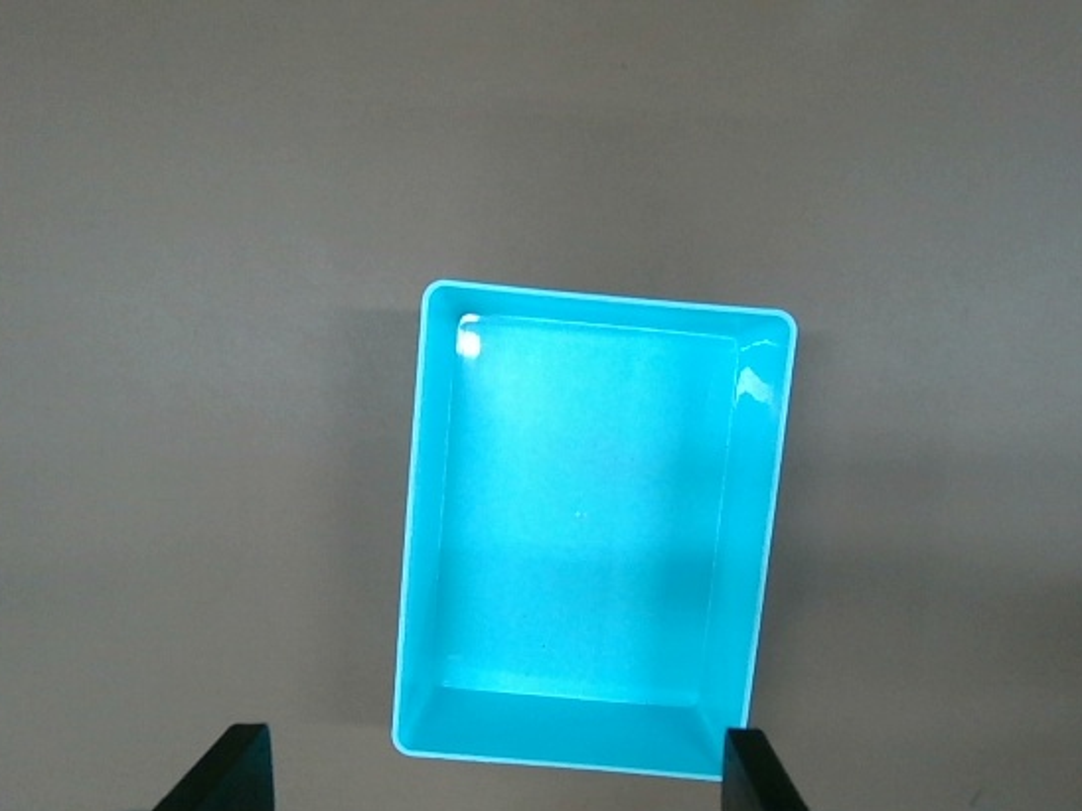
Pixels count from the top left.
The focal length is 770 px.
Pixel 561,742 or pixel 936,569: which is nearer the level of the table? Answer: pixel 936,569
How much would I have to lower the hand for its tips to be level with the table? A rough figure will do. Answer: ~44 cm
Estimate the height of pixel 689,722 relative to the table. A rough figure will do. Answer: ~3 cm
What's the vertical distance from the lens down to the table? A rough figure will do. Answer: ~60 cm
